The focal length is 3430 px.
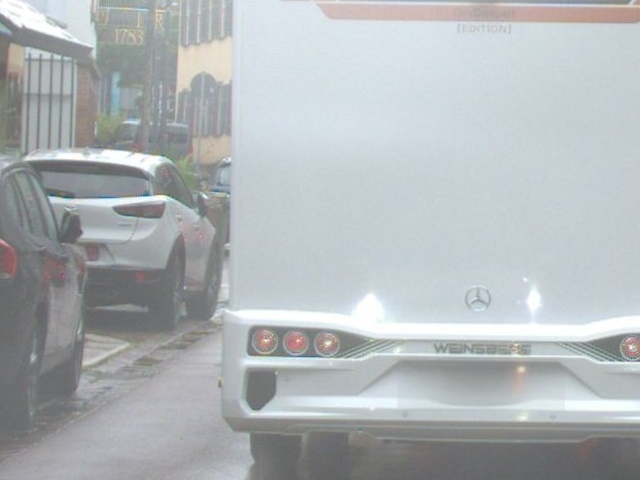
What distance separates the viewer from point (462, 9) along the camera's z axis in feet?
47.9

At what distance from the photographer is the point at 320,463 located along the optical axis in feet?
47.9

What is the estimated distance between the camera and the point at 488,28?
14545 millimetres

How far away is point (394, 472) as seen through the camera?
1455 centimetres

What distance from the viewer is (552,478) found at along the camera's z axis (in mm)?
14514

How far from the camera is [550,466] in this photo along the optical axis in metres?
14.5

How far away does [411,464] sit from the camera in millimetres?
14459

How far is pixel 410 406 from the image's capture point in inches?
573
